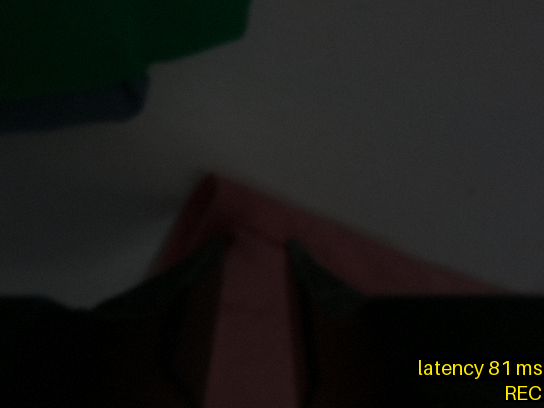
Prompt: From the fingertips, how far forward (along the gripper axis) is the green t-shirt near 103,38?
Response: 1.1 cm

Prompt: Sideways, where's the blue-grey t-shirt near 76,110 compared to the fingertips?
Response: 5.8 cm left

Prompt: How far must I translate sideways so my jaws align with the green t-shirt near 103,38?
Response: 3.9 cm left

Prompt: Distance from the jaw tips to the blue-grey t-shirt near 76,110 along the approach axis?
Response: 1.3 cm

